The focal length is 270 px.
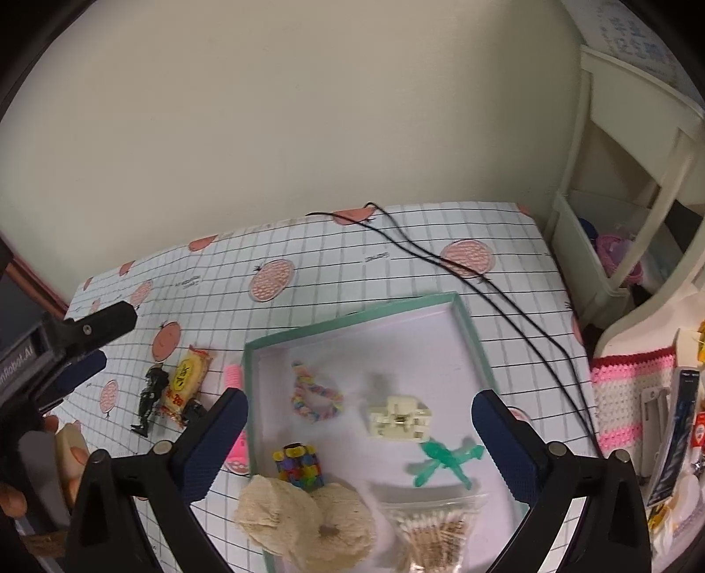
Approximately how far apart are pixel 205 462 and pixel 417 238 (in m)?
0.337

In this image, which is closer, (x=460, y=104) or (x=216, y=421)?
(x=216, y=421)

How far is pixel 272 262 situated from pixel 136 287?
35.2 cm

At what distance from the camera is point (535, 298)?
26.8cm

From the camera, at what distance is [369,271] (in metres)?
0.330

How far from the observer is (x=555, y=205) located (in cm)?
35.6

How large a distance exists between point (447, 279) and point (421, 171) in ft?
0.644

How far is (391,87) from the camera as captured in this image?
26.6 centimetres

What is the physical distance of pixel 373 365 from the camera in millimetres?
266

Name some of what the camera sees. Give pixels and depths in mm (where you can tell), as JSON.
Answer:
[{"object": "pastel bracelet", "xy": [315, 396]}, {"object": "pink crocheted cloth", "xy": [625, 396]}, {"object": "beige scrunchie", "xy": [304, 524], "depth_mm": 156}]

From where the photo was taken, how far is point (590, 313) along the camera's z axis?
0.292 m

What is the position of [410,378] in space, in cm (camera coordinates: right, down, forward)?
(5.2, 6.4, 25.2)

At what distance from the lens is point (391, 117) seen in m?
0.307

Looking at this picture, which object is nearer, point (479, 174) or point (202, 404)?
point (202, 404)

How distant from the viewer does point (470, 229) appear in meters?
0.336

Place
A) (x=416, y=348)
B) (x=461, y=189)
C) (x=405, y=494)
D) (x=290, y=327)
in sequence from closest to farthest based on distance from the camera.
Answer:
(x=405, y=494), (x=416, y=348), (x=290, y=327), (x=461, y=189)

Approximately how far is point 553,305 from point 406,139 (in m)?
0.299

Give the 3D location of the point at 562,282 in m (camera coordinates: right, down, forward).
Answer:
(0.258, -0.037, 0.270)
